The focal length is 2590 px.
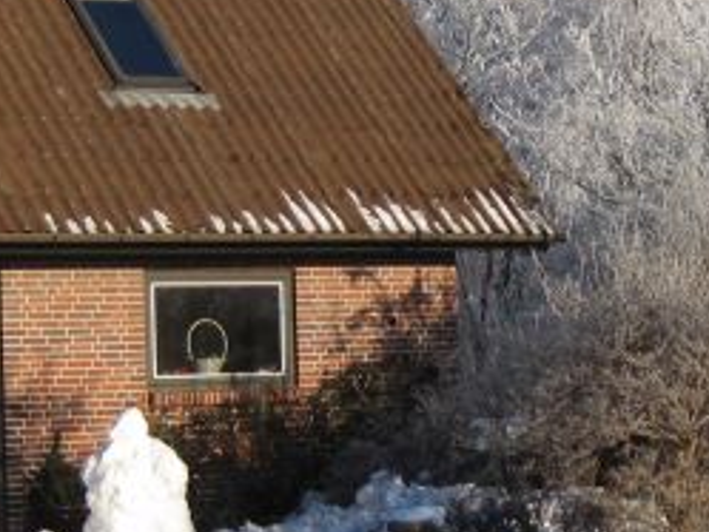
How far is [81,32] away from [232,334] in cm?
233

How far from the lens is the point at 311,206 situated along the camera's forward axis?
55.2ft

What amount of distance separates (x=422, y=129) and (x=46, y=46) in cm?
266

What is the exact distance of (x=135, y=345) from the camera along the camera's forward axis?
16.8 m

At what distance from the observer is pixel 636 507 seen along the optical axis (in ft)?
48.4

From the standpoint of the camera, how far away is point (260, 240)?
54.0 feet

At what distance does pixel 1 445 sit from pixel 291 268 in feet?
7.58

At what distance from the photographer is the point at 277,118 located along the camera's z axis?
17543 mm

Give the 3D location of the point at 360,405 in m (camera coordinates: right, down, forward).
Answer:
(0.04, 0.95, 17.52)

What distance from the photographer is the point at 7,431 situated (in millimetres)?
16387

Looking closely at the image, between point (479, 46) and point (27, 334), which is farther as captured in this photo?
point (479, 46)

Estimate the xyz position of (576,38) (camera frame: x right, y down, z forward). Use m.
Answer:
(2.10, -2.15, 24.41)

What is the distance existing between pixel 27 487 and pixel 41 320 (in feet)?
3.49

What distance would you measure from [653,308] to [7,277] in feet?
13.3

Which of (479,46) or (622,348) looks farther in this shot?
(479,46)

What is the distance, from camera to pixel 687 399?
15.1 m

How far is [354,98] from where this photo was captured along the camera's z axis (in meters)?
18.1

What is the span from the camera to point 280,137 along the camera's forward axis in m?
17.4

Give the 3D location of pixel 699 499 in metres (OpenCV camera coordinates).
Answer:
(2.03, 1.38, 15.19)

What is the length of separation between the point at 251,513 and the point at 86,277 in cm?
187

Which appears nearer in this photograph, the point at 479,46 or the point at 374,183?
the point at 374,183
